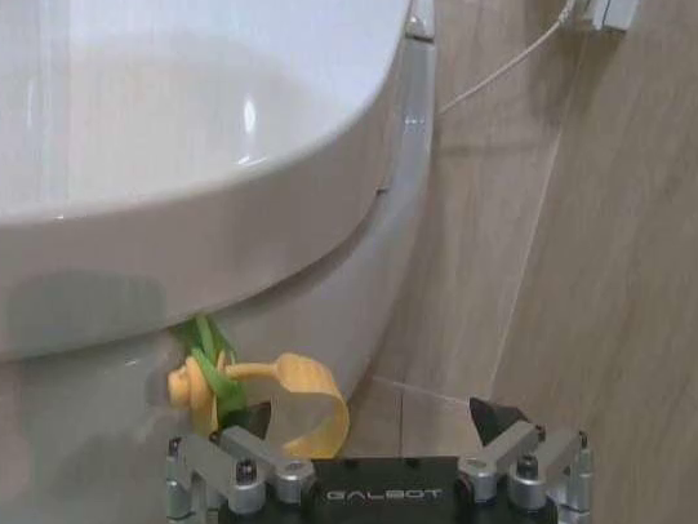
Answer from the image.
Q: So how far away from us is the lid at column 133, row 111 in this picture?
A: 20.6 cm
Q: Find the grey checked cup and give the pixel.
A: I'd need a view that shows the grey checked cup, and this one doesn't.
